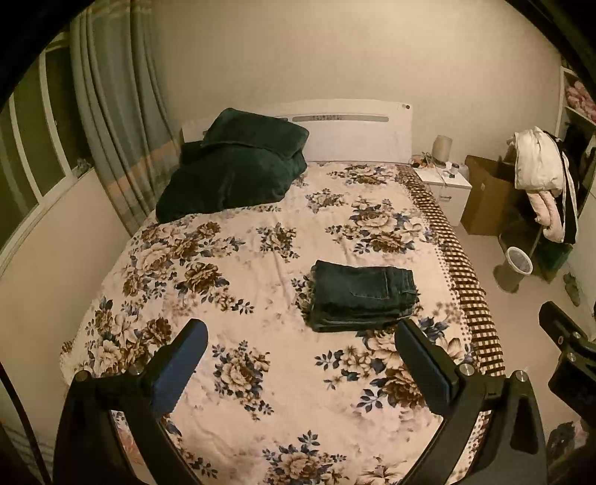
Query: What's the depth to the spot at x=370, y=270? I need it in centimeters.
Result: 67.8
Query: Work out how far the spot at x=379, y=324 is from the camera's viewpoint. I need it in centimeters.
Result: 63.9
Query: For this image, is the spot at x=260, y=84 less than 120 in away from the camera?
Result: yes
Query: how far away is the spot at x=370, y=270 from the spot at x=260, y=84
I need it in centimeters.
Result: 145.0
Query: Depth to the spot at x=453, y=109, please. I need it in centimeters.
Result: 118.5
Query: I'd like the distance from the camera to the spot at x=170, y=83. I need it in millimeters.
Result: 1205
